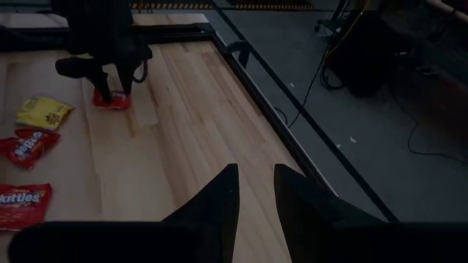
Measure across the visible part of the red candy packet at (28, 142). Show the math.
Real span ≈ 6.3 cm
Endpoints: (15, 130), (41, 155)
Span in pixels = √((41 - 15)² + (155 - 130)²) = 36 px
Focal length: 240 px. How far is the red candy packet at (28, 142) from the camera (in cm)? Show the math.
Depth = focal length × real span / span in pixels = 240 × 6.3 / 36 = 42.0 cm
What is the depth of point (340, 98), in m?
2.226
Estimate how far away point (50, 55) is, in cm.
57.8
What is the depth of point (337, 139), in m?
1.870
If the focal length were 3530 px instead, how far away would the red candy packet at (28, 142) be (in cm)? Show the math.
Depth = focal length × real span / span in pixels = 3530 × 6.3 / 36 = 617.8 cm
